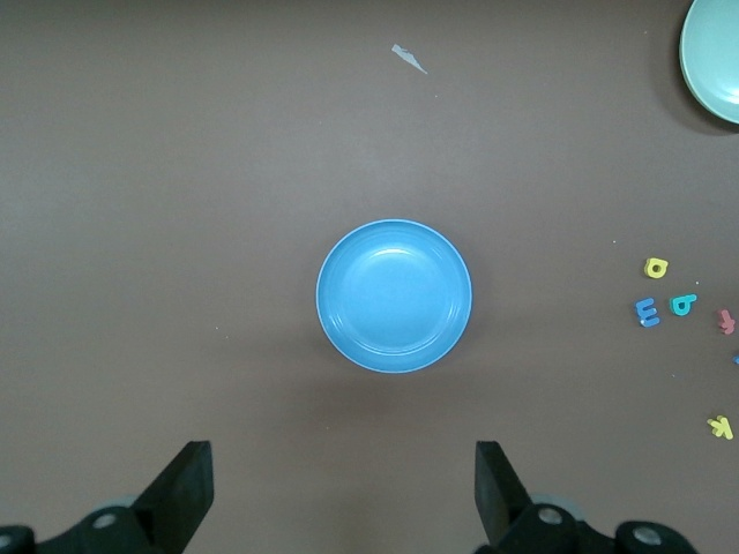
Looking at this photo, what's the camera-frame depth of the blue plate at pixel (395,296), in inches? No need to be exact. 23
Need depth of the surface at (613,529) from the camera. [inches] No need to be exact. 24
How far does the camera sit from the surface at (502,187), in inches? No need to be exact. 23
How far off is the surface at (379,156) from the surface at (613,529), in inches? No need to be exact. 24
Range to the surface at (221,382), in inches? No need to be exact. 24
